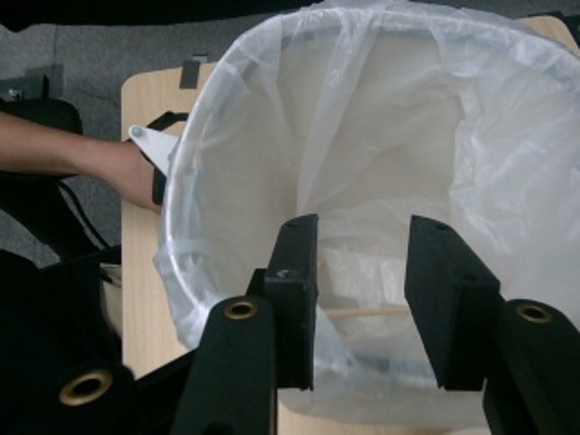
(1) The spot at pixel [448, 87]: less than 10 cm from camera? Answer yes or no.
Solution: No
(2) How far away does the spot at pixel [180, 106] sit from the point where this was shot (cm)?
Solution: The spot at pixel [180, 106] sits about 48.9 cm away.
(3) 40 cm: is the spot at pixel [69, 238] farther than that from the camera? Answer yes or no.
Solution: Yes
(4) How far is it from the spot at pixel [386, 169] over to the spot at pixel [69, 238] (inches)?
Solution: Straight line: 20.4 in.
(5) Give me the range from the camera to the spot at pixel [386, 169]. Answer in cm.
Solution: About 32.8 cm.
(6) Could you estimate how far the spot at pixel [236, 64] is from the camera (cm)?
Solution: Approximately 20.0 cm.
